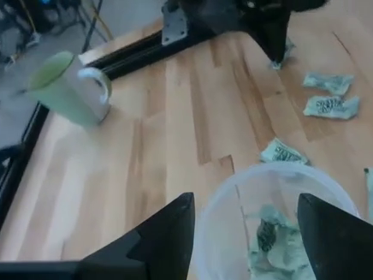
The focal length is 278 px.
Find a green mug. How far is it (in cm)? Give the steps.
Location: (66, 77)
Opposite edges: (57, 112), (87, 66)
Size in the image = √((87 - 57)² + (112 - 66)²) = 55 px
Real size ≈ 8.6 cm
Distance from the camera = focal length × real size / size in the image = 278 × 8.6 / 55 = 43.5 cm
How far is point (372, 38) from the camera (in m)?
0.361
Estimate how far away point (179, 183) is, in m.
0.334
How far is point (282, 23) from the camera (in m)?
0.343
